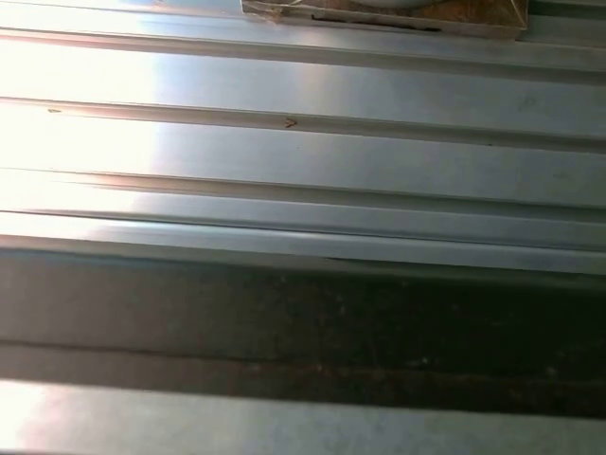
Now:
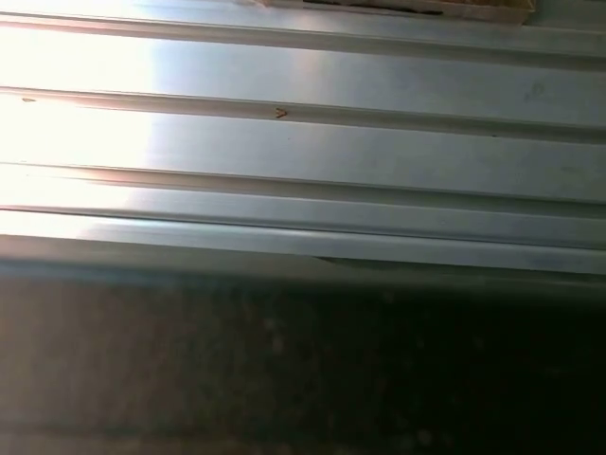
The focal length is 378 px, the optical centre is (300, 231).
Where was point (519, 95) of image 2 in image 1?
[513, 106]
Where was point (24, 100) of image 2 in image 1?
[49, 110]
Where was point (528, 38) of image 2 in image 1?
[521, 53]
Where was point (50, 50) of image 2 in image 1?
[71, 64]
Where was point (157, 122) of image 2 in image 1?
[172, 132]
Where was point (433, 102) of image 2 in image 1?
[432, 113]
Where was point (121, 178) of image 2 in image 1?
[137, 185]
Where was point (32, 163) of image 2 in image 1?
[53, 170]
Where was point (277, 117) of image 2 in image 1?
[286, 126]
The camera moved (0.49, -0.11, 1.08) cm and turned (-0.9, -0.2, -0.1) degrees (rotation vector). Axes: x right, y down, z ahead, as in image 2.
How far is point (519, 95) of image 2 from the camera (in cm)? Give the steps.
Match in image 1: (513, 106)
Lens distortion: small
Corrected for the turn = (513, 106) rotated by (0.9, 0.2, 0.1) degrees = (516, 99)
Parallax in y = 99 - 95 = 4 px, too small to triangulate
Depth ≈ 20.0 cm
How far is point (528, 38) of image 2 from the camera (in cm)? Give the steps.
Match in image 1: (521, 53)
Lens distortion: small
Corrected for the turn = (521, 53) rotated by (0.9, 0.2, 0.1) degrees = (525, 46)
Parallax in y = 46 - 38 = 8 px, too small to triangulate
Depth ≈ 20.1 cm
